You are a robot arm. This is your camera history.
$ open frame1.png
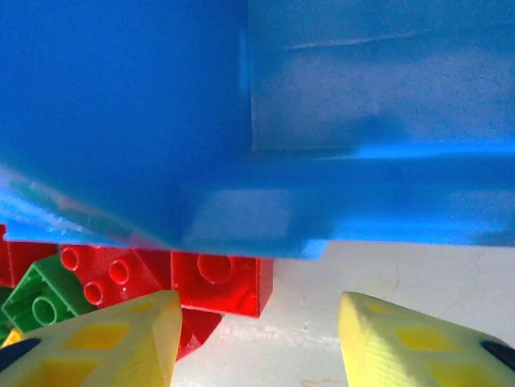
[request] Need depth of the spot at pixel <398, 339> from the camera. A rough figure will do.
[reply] Close to 67mm.
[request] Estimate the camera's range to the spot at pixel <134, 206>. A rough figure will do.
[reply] About 54mm.
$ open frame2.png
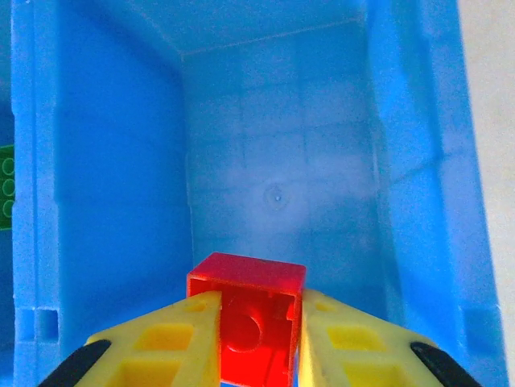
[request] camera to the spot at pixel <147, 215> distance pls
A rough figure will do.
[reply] About 174mm from the camera.
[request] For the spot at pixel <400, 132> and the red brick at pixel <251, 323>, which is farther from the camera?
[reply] The spot at pixel <400, 132>, it's more distant.
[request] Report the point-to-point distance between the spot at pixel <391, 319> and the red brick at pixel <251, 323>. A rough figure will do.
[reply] Best guess: 133mm.
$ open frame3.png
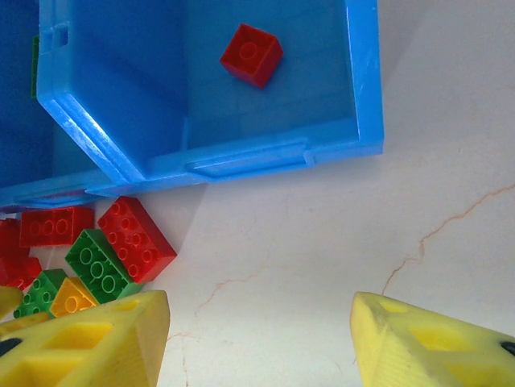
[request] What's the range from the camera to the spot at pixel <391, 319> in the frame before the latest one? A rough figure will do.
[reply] Somewhere near 183mm.
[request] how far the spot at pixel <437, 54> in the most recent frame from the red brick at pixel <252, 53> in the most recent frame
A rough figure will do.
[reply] Best guess: 123mm.
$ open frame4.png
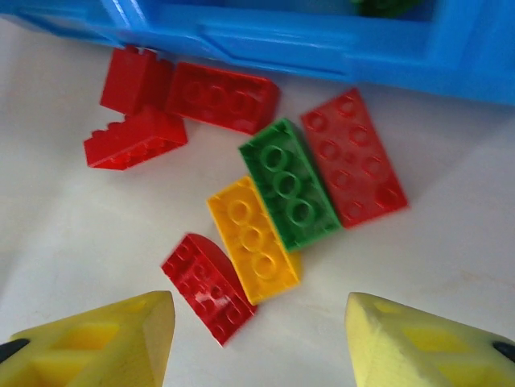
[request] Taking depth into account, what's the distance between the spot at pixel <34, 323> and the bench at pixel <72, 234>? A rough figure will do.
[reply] Roughly 100mm in a straight line.
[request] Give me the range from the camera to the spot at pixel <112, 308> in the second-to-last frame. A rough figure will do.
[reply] Somewhere near 79mm.
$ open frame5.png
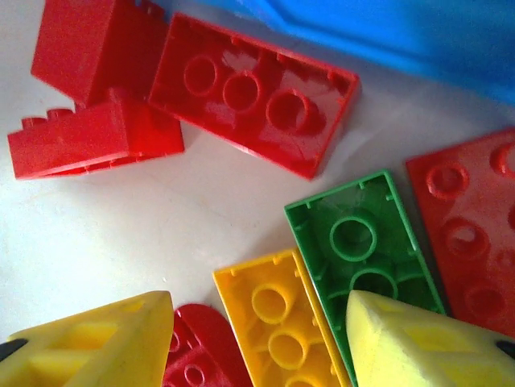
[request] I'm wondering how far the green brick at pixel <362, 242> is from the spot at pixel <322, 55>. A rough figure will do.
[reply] That's roughly 63mm.
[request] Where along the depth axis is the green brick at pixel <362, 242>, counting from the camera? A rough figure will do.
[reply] Somewhere near 92mm.
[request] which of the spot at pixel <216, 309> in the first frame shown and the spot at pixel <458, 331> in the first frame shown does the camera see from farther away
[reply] The spot at pixel <216, 309> in the first frame shown sits farther back.
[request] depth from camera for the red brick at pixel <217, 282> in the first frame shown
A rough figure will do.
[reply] 106mm.
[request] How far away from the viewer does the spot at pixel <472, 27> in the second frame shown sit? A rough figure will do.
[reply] About 189mm from the camera.
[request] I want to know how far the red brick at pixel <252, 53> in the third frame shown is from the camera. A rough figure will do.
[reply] Somewhere near 226mm.
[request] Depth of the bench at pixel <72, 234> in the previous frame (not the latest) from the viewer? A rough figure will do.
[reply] Around 266mm.
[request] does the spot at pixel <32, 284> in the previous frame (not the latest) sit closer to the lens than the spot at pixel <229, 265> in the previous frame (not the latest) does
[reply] no
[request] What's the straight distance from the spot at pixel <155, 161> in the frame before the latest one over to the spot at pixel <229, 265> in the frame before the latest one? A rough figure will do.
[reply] That's roughly 94mm.
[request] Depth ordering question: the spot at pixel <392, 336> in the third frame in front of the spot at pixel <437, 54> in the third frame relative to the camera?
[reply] yes
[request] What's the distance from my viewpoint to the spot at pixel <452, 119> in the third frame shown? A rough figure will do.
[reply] 195mm, roughly.
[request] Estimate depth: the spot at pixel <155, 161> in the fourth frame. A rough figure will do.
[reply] Around 228mm.
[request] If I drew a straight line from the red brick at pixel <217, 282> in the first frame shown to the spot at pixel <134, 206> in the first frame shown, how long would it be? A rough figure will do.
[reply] Roughly 59mm in a straight line.
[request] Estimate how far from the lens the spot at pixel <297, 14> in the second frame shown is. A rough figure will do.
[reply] I'd estimate 189mm.
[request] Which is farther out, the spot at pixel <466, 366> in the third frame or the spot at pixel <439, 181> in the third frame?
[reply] Farther: the spot at pixel <439, 181> in the third frame
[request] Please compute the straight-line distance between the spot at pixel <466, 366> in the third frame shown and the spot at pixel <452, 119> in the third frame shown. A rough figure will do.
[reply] About 178mm.
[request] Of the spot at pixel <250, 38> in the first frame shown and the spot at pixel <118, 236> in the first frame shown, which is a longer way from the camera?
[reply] Probably the spot at pixel <250, 38> in the first frame shown.
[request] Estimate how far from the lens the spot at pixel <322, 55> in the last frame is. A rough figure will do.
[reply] Looks like 107mm.
